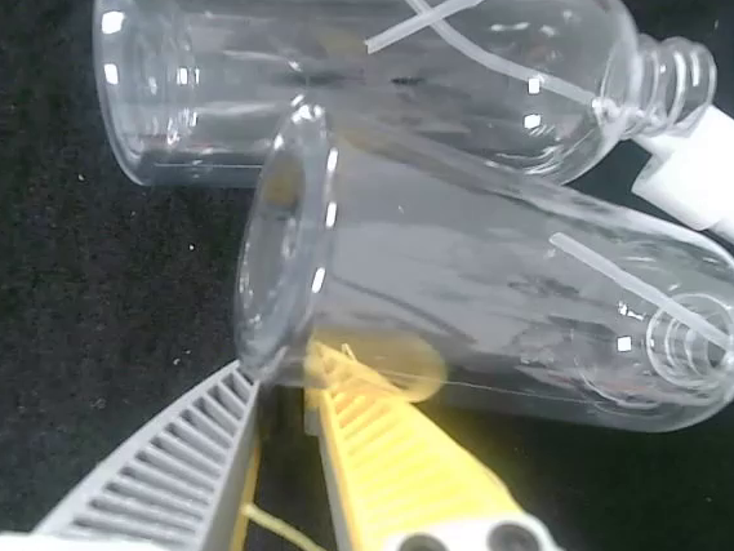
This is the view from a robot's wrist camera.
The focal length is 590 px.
What is the depth value of pixel 210,489?
About 9.1 cm.
I need to know which of pixel 198,128 and pixel 701,7 is farther from the camera.
Pixel 701,7.
In the actual world, pixel 66,525 is how far from pixel 530,480?
About 9.7 cm.
Next, the distance between pixel 198,128 and pixel 701,7.
About 12.6 cm.
For this image, determine the depth of pixel 177,311.
About 13.3 cm.
From this vantage point, how far off is pixel 530,480?
About 13.6 cm.
For my depth test, please say which of pixel 556,152 and pixel 66,525 is the farther object.
Pixel 556,152.
Distance from pixel 210,489 to pixel 177,311?
About 5.2 cm.
